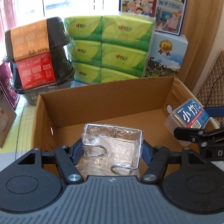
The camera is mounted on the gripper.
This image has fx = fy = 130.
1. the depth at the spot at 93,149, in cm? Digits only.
13.3
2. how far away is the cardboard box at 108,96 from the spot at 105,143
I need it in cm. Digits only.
17.4
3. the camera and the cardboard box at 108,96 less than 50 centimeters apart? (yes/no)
Yes
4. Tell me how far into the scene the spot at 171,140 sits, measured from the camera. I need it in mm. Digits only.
325
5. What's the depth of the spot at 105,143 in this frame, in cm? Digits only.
13.4
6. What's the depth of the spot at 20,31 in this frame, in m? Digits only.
0.206
